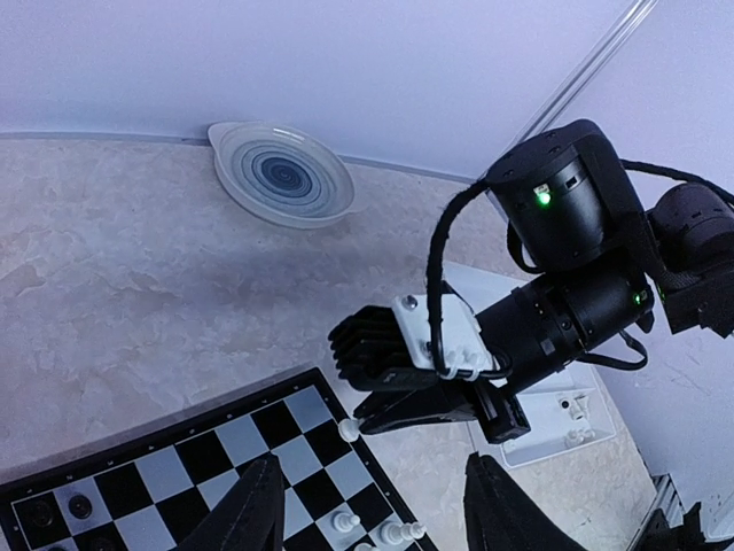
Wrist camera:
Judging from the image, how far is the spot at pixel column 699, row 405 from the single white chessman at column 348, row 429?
Roughly 26.8 in
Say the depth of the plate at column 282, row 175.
Roughly 19.2 in
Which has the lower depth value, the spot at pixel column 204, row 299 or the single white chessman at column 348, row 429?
The single white chessman at column 348, row 429
